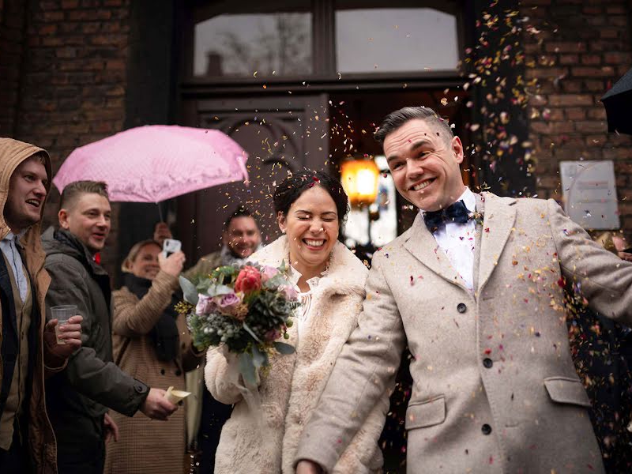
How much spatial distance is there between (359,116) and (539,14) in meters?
2.01

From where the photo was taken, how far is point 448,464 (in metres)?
2.23

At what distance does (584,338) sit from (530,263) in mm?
1477

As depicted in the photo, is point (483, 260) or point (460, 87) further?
point (460, 87)

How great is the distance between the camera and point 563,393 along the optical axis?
218 centimetres

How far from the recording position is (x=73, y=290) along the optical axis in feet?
11.1

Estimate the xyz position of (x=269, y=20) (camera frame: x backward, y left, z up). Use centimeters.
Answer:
(-586, 44, 208)

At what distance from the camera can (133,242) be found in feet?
17.2

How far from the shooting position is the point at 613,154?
514 cm

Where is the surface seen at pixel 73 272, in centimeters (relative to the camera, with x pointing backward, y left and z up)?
(-344, 136, -20)

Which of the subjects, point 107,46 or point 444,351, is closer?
point 444,351

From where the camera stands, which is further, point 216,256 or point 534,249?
point 216,256

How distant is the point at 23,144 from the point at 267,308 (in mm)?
1556

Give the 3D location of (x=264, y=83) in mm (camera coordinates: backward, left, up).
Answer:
(-5687, 482, 1432)

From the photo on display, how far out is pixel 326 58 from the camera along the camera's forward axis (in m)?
5.67

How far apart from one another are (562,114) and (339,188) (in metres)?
3.06

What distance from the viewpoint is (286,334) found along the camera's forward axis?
2.57m

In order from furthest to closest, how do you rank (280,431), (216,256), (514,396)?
1. (216,256)
2. (280,431)
3. (514,396)

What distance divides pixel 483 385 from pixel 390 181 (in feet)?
14.7

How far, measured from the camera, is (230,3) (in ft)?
19.4

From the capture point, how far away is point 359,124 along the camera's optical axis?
689cm

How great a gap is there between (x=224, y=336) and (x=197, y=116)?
3.74 metres

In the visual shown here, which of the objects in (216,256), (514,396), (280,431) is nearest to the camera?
(514,396)
